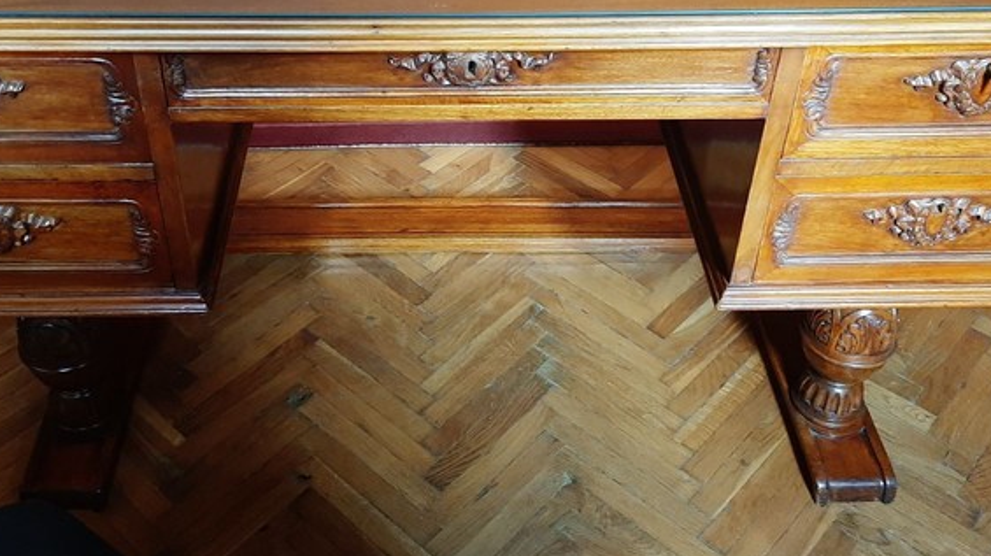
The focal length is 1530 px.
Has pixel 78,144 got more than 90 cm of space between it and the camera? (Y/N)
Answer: Y
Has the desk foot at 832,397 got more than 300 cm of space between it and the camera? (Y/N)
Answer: N
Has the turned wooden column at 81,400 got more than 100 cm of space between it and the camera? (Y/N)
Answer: Y
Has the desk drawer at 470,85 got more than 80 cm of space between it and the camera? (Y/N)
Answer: Y
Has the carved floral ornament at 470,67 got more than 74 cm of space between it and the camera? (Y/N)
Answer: Y
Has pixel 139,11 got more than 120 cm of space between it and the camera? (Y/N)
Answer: Y
